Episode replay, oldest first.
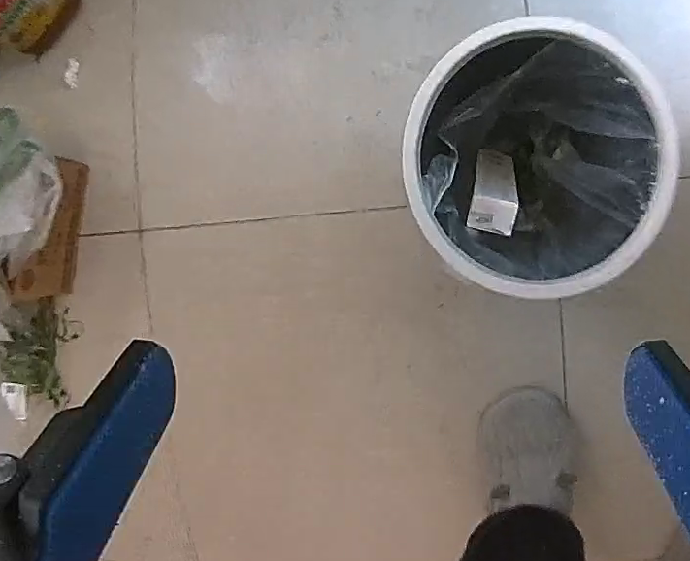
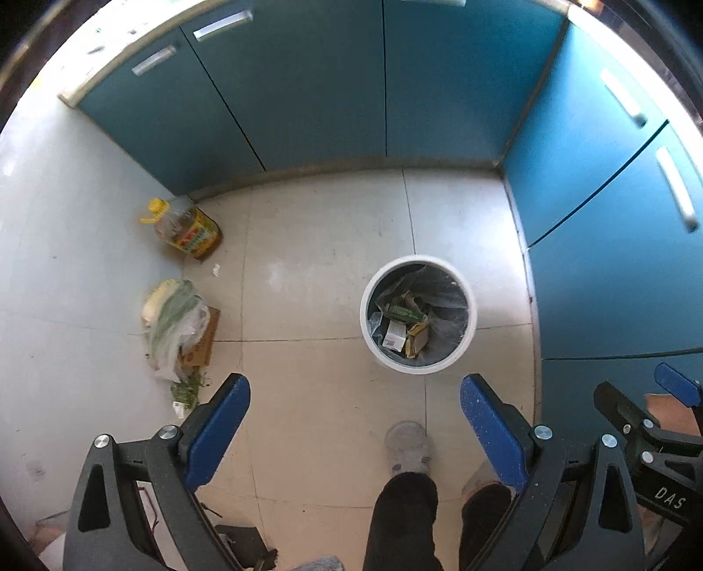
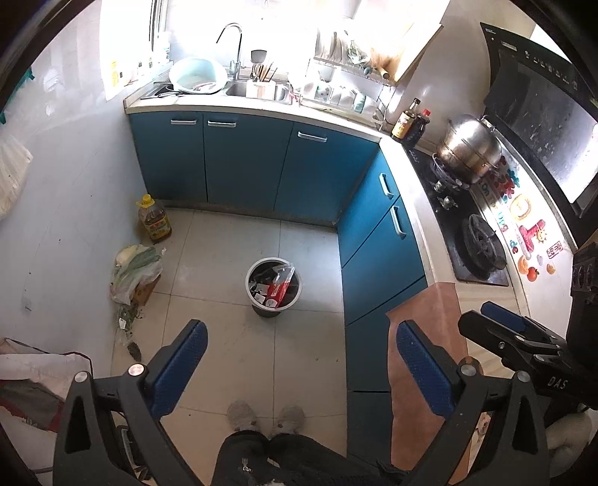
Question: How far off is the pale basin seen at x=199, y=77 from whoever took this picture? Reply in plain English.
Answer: From the viewpoint of this photo, the pale basin seen at x=199, y=77 is 88.8 cm away.

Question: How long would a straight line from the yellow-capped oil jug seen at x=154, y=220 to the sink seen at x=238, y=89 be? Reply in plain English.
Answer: In the real scene, the yellow-capped oil jug seen at x=154, y=220 and the sink seen at x=238, y=89 are separated by 83.9 cm, point to point.

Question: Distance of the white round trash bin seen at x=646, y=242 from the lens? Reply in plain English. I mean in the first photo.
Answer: Relative to the camera, the white round trash bin seen at x=646, y=242 sits at a depth of 46.7 cm.

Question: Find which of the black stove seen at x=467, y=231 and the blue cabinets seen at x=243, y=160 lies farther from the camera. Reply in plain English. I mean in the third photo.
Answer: For the black stove seen at x=467, y=231 versus the blue cabinets seen at x=243, y=160, the deeper object is the blue cabinets.

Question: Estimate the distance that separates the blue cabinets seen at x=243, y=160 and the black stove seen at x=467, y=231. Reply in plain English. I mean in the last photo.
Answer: Taking depth into account, the blue cabinets seen at x=243, y=160 and the black stove seen at x=467, y=231 are 103.2 cm apart.

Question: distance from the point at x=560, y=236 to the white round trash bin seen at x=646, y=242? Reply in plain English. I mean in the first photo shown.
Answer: The Euclidean distance from the point at x=560, y=236 to the white round trash bin seen at x=646, y=242 measures 11.9 cm.

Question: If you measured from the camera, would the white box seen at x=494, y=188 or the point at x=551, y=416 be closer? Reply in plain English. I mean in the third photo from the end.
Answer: Weighing the white box seen at x=494, y=188 against the point at x=551, y=416 for camera distance, the nearer is the white box seen at x=494, y=188.

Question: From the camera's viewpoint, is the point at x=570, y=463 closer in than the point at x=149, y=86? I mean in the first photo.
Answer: yep

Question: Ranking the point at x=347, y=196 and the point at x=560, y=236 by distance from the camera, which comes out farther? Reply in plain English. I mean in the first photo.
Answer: Between the point at x=347, y=196 and the point at x=560, y=236, the more distant from the lens is the point at x=347, y=196.

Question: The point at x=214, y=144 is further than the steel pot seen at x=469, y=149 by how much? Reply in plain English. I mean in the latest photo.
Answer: The camera's distance to the point at x=214, y=144 is greater than its distance to the steel pot seen at x=469, y=149 by 27.5 cm.

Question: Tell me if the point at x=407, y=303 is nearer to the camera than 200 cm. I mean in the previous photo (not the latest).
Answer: yep

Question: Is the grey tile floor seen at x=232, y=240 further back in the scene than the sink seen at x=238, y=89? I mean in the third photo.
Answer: yep

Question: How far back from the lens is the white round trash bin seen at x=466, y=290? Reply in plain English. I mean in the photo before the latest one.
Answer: The distance between the camera and the white round trash bin seen at x=466, y=290 comes out to 52.0 cm.

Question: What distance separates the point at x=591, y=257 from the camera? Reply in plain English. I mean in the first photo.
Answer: From the look of it, the point at x=591, y=257 is 50.7 cm from the camera.

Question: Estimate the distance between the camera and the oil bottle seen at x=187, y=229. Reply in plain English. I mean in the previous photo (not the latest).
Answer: The oil bottle seen at x=187, y=229 is at a depth of 72.6 cm.

